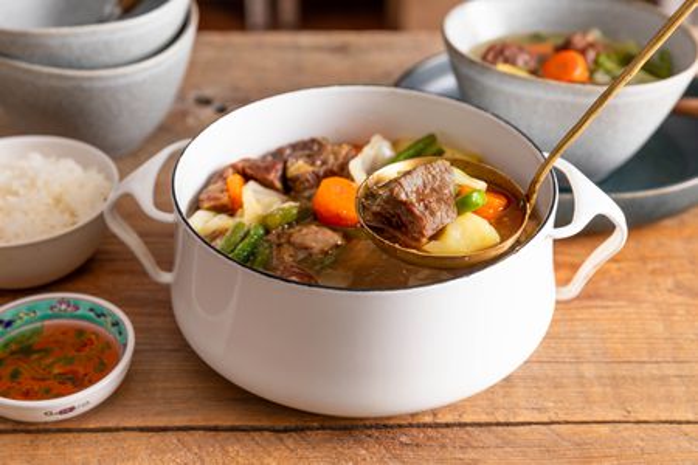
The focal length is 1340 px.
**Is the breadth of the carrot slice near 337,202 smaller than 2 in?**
yep

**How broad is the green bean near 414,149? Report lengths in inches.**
roughly 0.4 in

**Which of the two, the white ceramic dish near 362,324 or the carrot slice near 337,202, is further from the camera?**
Probably the carrot slice.

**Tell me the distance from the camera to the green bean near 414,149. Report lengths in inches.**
Around 33.0 in.

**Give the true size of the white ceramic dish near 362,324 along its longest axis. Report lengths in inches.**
Roughly 9.9 in at its longest.

